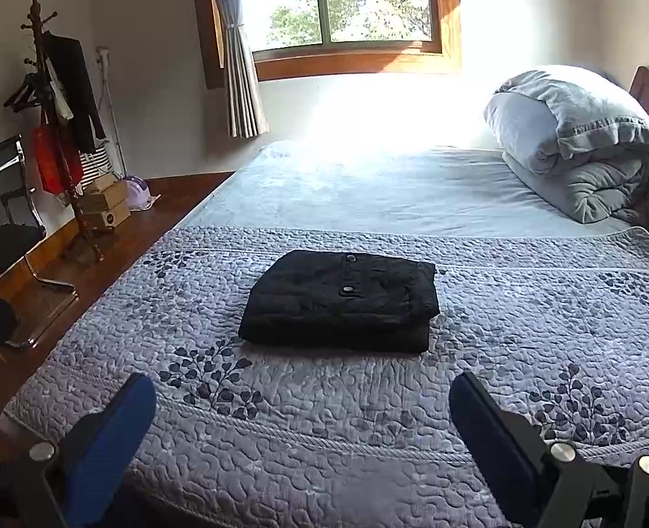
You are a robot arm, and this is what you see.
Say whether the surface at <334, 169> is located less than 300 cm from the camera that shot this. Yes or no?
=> yes
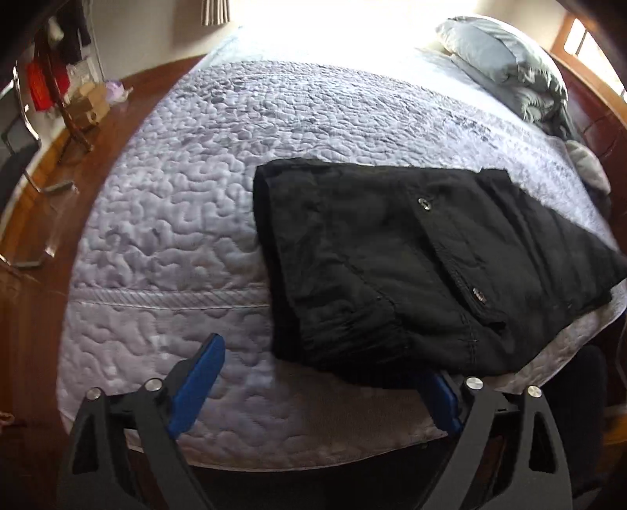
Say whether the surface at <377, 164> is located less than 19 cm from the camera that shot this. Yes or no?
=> no
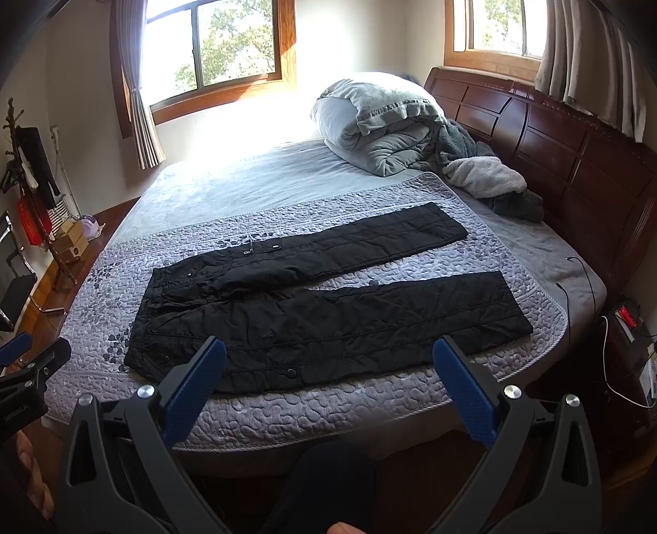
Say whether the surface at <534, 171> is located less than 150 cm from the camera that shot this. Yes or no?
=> yes
